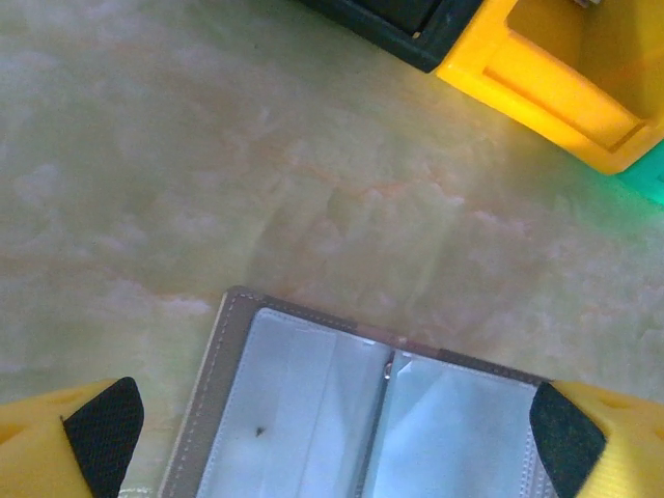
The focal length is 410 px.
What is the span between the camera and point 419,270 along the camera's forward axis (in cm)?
19.4

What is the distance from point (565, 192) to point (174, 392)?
9.12 inches

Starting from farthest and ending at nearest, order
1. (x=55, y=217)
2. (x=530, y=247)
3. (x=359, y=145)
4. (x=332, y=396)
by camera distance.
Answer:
(x=530, y=247)
(x=359, y=145)
(x=332, y=396)
(x=55, y=217)

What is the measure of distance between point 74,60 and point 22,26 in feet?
0.056

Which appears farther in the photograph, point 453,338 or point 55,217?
point 453,338

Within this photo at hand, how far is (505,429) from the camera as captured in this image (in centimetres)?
20.7

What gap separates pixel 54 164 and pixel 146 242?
0.128ft

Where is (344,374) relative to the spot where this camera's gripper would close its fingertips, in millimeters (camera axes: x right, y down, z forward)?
(4, 22, 73)

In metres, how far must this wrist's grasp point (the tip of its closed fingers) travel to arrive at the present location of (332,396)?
0.074

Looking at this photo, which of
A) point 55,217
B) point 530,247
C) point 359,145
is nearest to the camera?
point 55,217

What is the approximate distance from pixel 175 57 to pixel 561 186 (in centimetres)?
21.5

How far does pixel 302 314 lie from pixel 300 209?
44mm

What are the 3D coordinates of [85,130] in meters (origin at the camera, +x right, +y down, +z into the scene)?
(-0.086, -0.042, 0.142)

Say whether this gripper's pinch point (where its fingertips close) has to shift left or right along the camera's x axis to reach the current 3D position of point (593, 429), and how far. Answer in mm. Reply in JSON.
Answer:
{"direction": "right", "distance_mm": 46}

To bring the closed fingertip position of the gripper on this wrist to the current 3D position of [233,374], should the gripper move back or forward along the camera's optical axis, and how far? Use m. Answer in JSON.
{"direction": "forward", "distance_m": 0.057}

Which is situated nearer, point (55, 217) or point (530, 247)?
point (55, 217)

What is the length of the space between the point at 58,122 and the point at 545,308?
0.242 m

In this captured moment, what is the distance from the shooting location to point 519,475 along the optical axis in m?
0.208

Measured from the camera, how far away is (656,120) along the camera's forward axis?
194 millimetres

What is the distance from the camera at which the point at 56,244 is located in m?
0.136

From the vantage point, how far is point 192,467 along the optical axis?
0.146 m

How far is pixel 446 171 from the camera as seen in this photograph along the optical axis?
20.4cm

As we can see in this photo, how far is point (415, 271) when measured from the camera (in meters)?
0.193

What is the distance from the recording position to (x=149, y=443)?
143 millimetres

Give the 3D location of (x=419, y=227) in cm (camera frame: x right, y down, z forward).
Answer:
(4.2, -1.0, 19.5)

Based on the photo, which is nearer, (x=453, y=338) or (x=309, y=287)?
(x=309, y=287)

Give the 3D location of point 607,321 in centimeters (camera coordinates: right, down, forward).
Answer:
(16.8, 4.4, 24.6)
